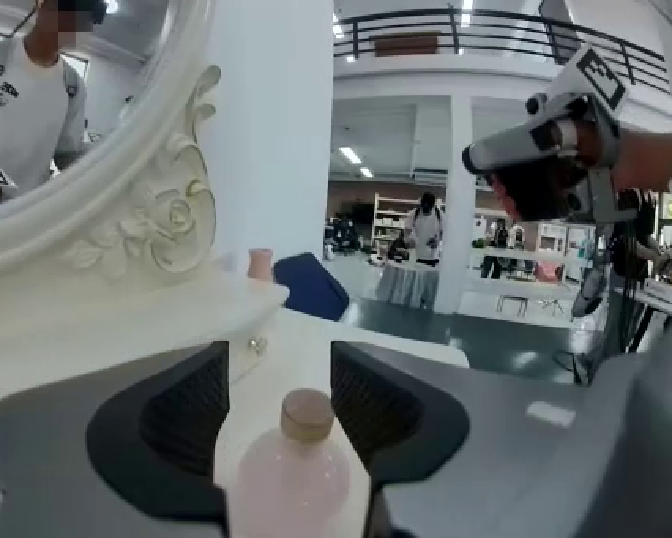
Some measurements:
**Tell me the distance from the viewpoint to the spot at pixel [106, 248].**
approximately 7.0 in

**Tell me the distance from the viewpoint to the spot at pixel [254, 325].**
approximately 11.1 in

**Tell me the distance from the viewpoint to the spot at pixel [268, 294].**
approximately 13.1 in

**Tell me the distance from the viewpoint to the spot at pixel [369, 54].**
approximately 88.0 in

